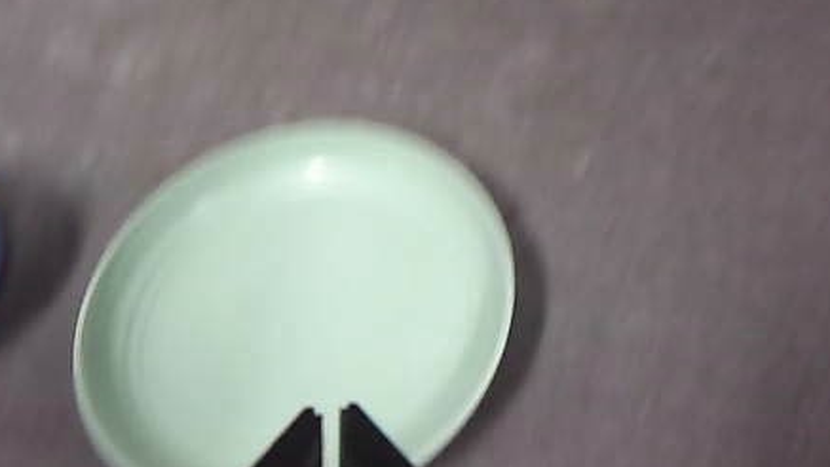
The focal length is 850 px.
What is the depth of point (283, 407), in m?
0.375
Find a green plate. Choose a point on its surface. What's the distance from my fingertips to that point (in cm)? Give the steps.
Where the fingertips would meet: pixel (333, 434), depth ≈ 12.3 cm
Green plate: pixel (321, 264), depth ≈ 41.5 cm
Ahead = object depth − fingertip depth = 41.5 − 12.3 = 29.2 cm
Right of the fingertips ≈ -0.3 cm
Down from the fingertips ≈ -1.2 cm
Total distance = √(ahead² + right² + down²) = √(29.2² + (-0.3)² + (-1.2)²) = 29.2 cm
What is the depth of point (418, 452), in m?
0.330
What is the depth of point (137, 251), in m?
0.431
